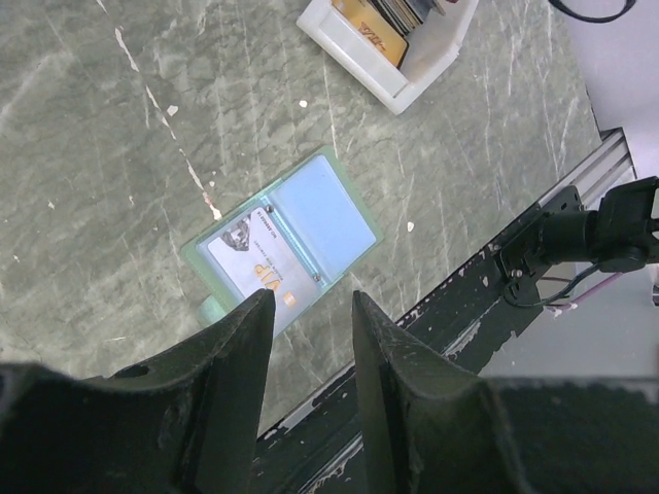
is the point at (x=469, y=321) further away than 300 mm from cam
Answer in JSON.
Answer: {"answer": true}
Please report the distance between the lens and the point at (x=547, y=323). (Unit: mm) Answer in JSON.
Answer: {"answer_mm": 529}
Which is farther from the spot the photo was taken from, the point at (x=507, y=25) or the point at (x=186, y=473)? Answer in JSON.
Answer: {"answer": "point at (x=507, y=25)"}
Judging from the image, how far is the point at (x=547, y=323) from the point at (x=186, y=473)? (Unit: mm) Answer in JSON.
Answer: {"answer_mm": 560}
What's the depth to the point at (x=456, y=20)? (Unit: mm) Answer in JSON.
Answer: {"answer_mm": 354}
